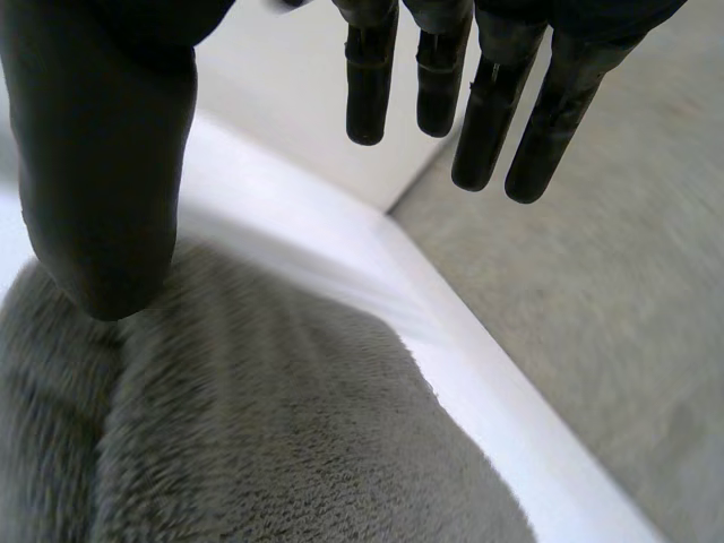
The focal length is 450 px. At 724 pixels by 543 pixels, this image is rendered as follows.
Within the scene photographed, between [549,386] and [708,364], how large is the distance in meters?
0.185

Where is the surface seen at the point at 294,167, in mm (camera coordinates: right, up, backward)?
(-105, 166, -741)

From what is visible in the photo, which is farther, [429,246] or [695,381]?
[429,246]

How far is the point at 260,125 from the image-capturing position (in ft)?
2.279

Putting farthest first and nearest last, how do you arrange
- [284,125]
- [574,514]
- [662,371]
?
1. [284,125]
2. [662,371]
3. [574,514]

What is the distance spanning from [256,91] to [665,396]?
677mm

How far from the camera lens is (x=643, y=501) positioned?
510mm

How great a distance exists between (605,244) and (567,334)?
136 millimetres

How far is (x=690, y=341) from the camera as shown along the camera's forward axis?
0.523 meters

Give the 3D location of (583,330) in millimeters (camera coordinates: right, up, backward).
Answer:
(309, -87, -609)

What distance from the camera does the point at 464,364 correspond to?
52.6 centimetres

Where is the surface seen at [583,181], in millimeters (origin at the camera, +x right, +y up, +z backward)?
(340, 130, -670)

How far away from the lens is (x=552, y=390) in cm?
61.4

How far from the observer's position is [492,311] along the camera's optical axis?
71.1cm

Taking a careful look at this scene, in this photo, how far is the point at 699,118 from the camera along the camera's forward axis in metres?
0.583

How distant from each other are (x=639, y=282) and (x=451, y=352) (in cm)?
27.3

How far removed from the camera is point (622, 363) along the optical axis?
1.852 ft

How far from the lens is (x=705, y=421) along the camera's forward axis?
0.493 m

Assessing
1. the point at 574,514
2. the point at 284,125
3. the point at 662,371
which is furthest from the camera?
the point at 284,125

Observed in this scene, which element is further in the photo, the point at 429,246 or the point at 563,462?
the point at 429,246

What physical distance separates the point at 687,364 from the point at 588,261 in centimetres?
17.6

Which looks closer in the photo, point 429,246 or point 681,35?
point 681,35

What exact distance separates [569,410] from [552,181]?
1.136 ft
